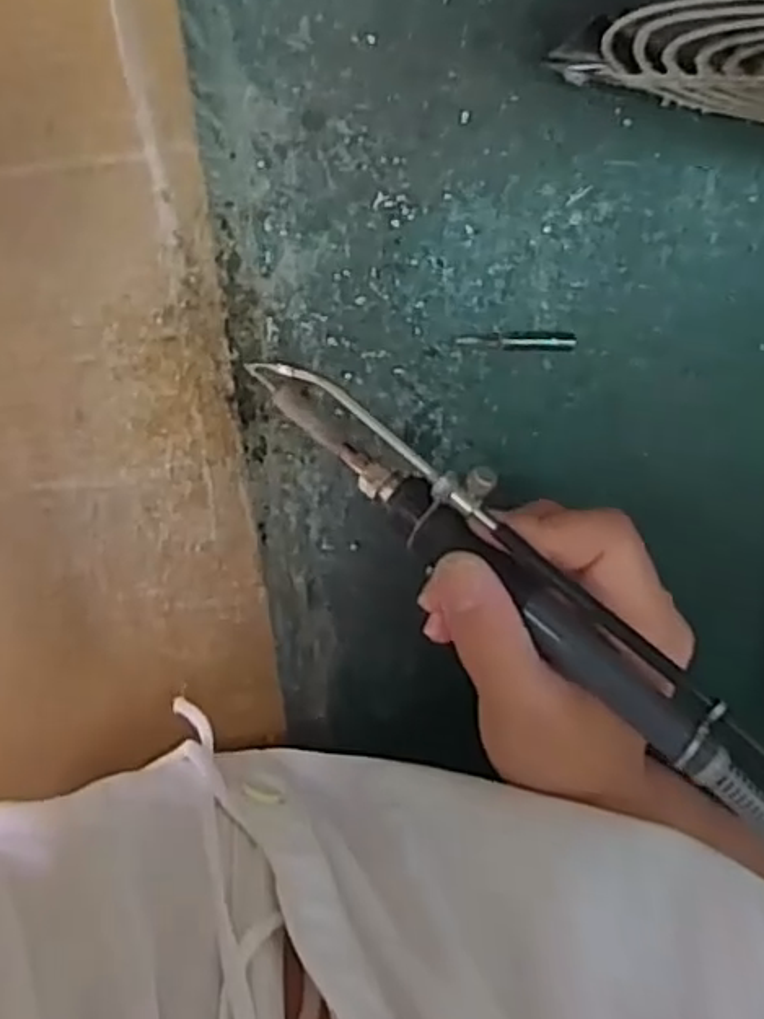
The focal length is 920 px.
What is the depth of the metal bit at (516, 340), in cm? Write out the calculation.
Edge pixels: (454, 341), (578, 340)
Real size ~ 4.4 cm
Size in the image = sqrt((578 - 454)**2 + (341 - 340)**2) = 124 px
Depth = focal length * real size / size in the image = 920 * 4.4 / 124 = 32.6 cm
